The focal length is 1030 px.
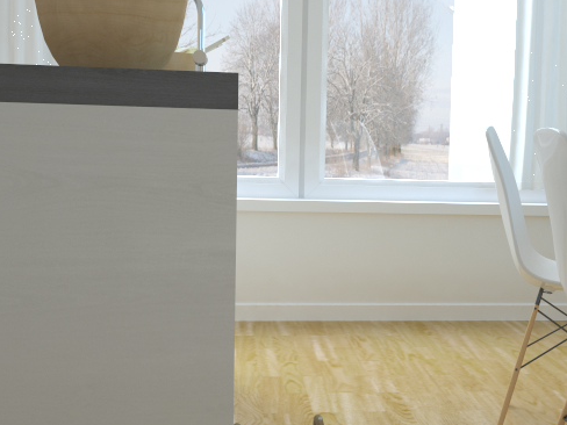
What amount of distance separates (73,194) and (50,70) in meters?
0.13

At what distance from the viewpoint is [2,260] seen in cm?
113

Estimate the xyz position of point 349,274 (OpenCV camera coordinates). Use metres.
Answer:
(0.30, 0.28, 4.63)

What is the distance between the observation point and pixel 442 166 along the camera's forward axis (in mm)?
4701

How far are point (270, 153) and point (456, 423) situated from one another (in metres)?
1.92

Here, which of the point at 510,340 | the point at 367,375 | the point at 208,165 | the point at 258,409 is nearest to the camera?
the point at 208,165

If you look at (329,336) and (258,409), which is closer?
(258,409)

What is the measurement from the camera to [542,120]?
4520mm

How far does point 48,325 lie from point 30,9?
11.3ft

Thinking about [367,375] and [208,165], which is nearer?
[208,165]

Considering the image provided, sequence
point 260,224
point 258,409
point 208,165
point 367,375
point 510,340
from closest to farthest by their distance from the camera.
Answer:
point 208,165 → point 258,409 → point 367,375 → point 510,340 → point 260,224

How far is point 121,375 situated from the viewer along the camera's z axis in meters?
1.15

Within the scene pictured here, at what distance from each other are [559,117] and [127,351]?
3.68 meters

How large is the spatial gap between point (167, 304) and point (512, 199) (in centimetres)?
216

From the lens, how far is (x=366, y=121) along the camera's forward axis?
4.67m

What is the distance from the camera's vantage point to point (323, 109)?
4.63 m

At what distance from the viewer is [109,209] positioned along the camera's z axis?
1132 mm

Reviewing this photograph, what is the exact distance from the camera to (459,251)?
4647 millimetres

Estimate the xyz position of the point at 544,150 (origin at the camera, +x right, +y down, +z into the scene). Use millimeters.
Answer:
(577, -138, 2234)

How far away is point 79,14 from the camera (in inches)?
52.9

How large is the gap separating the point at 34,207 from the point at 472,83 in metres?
3.77

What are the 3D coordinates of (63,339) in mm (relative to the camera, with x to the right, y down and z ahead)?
(-235, 138, 1143)

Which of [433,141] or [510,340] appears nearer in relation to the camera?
[510,340]
